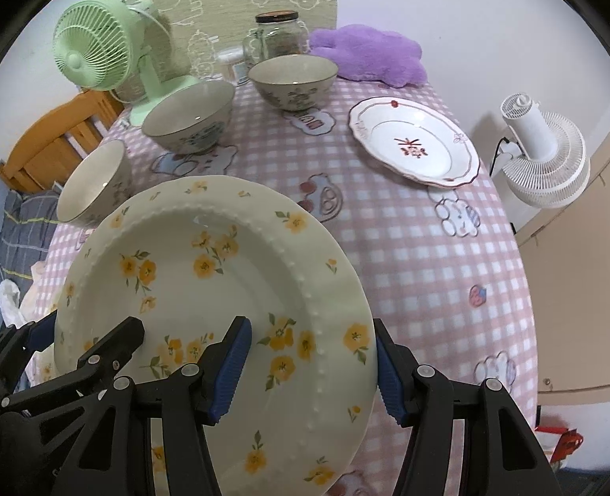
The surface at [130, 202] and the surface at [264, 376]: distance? 13.8 cm
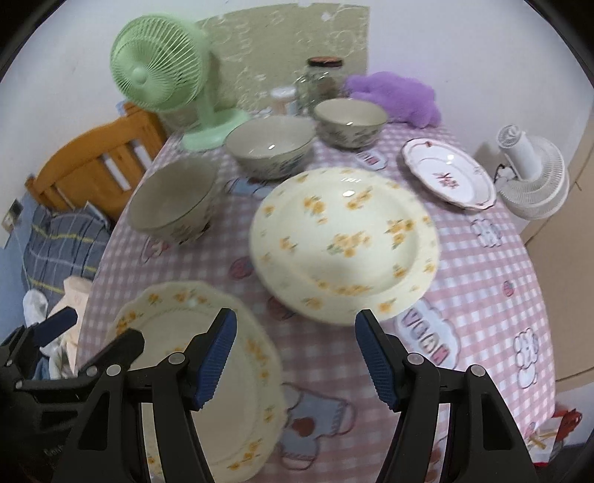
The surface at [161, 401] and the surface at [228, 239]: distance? 24.0 cm
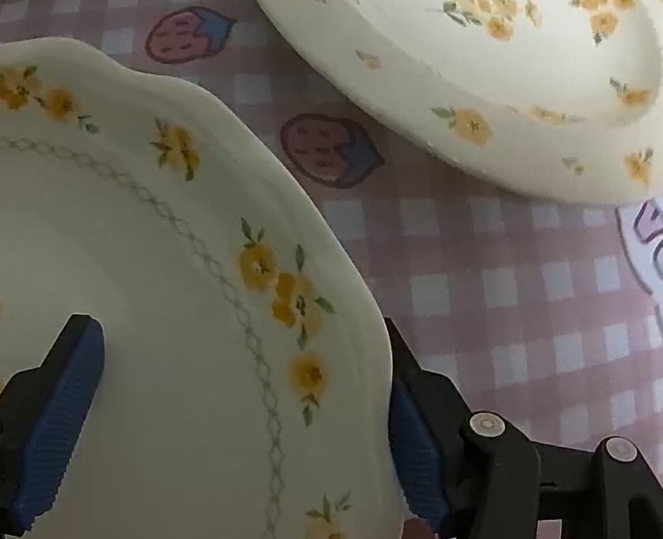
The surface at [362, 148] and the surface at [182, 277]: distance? 7.1 cm
